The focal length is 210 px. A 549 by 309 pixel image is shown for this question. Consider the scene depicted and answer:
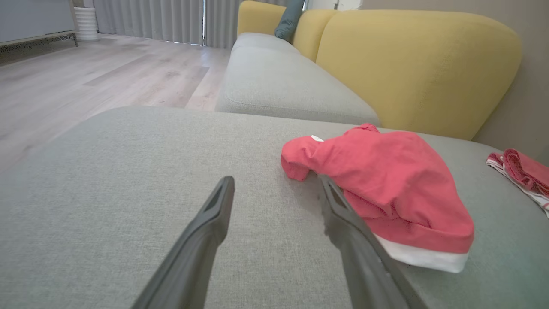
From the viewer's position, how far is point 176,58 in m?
2.364

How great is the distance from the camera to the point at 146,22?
3.027m

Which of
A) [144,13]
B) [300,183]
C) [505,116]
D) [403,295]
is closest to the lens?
[403,295]

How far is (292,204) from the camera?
0.807ft

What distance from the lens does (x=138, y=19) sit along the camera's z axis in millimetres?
2993

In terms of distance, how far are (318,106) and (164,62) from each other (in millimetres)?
2114

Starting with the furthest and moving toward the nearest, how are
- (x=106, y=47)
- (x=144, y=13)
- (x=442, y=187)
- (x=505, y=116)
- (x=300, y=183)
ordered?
(x=144, y=13)
(x=106, y=47)
(x=505, y=116)
(x=300, y=183)
(x=442, y=187)

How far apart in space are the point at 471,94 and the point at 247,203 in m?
0.763

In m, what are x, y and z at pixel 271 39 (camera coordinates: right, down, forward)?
(-0.026, -1.219, 2.031)

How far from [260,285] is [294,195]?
11.0cm

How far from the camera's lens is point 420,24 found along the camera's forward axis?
25.60 inches

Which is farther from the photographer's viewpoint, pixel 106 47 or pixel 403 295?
pixel 106 47

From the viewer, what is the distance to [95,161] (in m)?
0.266

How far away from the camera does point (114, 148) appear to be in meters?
0.292

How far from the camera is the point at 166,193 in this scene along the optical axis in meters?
0.235

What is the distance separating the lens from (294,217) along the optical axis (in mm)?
233

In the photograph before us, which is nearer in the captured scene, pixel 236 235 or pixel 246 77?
pixel 236 235

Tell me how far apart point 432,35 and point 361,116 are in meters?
0.300

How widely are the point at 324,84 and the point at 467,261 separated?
0.730 metres

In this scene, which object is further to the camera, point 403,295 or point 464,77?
point 464,77

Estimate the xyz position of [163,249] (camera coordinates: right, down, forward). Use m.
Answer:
(-0.100, 0.078, 0.186)

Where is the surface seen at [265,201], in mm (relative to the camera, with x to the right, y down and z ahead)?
(-10, 45, 244)

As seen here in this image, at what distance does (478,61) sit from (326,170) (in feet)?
2.222
